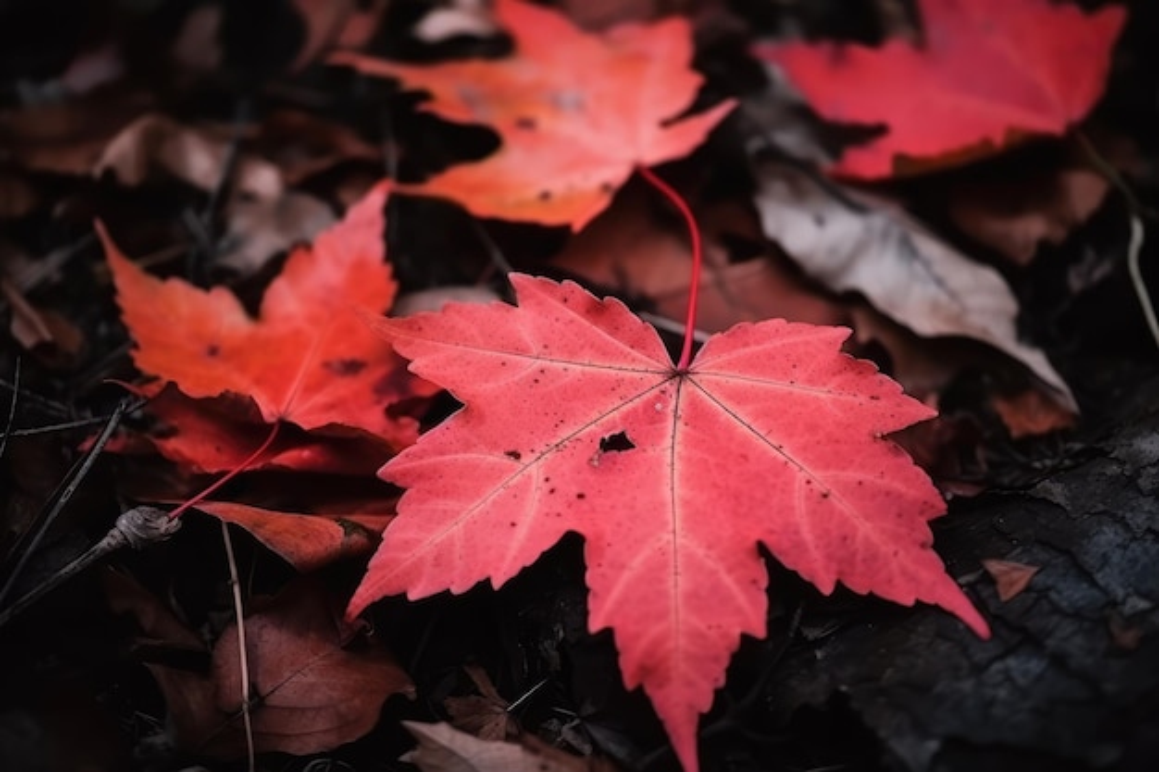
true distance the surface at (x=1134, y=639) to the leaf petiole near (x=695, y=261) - 3.2 inches
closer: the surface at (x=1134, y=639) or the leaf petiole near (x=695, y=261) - the surface at (x=1134, y=639)
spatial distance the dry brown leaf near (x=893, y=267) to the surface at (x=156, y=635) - 5.2 inches
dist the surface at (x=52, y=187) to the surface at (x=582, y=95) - 4.0 inches
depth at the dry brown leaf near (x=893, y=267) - 8.4 inches
